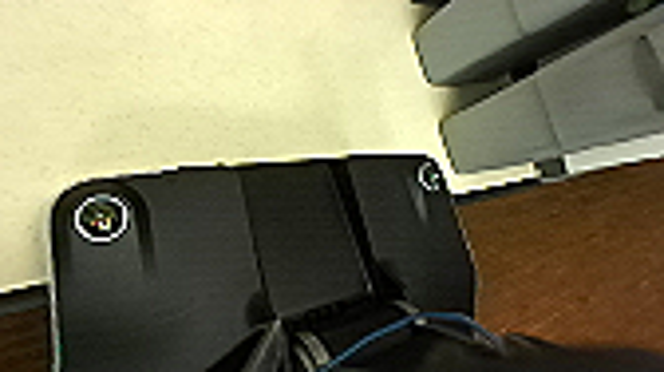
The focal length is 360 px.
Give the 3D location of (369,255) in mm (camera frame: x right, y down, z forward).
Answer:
(62, 113, 589)

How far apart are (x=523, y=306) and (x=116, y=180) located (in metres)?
1.243

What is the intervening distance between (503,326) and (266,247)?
911 millimetres

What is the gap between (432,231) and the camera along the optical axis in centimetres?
67.2

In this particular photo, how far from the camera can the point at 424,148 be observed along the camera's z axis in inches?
44.74

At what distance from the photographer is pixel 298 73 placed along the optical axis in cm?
94.7

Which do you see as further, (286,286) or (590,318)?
(590,318)

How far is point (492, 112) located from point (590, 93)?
218mm

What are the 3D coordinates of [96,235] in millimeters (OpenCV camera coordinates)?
(-274, 57, 420)

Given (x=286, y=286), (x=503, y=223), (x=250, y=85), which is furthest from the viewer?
(x=503, y=223)

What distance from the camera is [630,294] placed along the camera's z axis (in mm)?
1543

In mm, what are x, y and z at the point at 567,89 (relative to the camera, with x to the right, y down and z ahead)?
(541, -224, 825)

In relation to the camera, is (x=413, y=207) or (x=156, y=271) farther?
(x=413, y=207)

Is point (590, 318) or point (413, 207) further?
point (590, 318)

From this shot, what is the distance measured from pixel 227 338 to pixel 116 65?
62.0 centimetres

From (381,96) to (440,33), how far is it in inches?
10.28

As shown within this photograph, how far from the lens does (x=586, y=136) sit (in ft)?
2.655

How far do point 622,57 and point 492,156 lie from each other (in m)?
0.354

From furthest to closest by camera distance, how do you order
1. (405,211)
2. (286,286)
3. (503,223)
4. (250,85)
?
(503,223) → (250,85) → (405,211) → (286,286)

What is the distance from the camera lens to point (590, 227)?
5.050 ft

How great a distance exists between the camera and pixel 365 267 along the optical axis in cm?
59.5

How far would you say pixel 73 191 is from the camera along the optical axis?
1.368 feet

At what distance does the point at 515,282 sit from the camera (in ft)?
3.961
